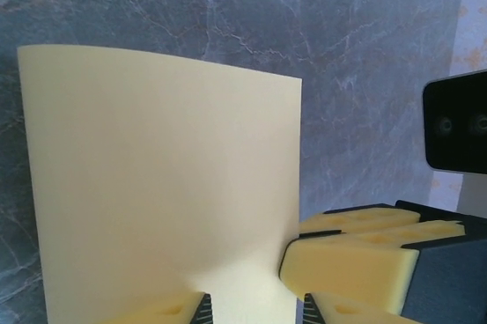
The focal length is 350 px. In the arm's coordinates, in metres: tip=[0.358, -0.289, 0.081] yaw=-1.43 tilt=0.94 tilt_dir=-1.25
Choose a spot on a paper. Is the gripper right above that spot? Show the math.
Paper: at (164, 156)
Going straight down, the gripper lands at: (222, 290)
Gap right in the image: about -0.010 m
Gap up in the image: about 0.041 m
Image right, in the arm's axes = (cos(yaw), sin(yaw)) = (cos(-1.43), sin(-1.43)) = (0.140, -0.990)
Image up, in the arm's axes = (-sin(yaw), cos(yaw)) = (0.990, 0.140)
Move = gap right * image right + gap up * image up = -0.010 * (0.140, -0.990) + 0.041 * (0.990, 0.140) = (0.039, 0.016) m
New position = tip + move = (0.358, -0.289) + (0.039, 0.016) = (0.397, -0.273) m
Length of the move = sqrt(0.039^2 + 0.016^2) = 0.042 m
Lined up (within 0.02 m)? 0.042 >= 0.02, so no
